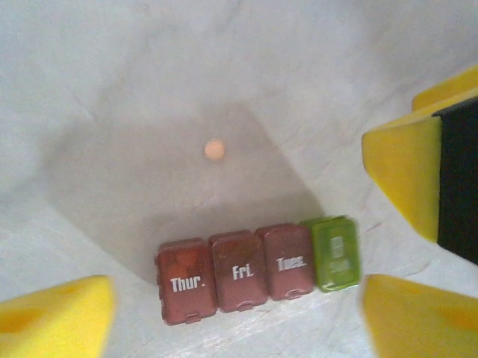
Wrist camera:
estimated width of the loose pill (cm): 1.2
the table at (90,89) / the containers at (258,271) distance (cm): 13.1
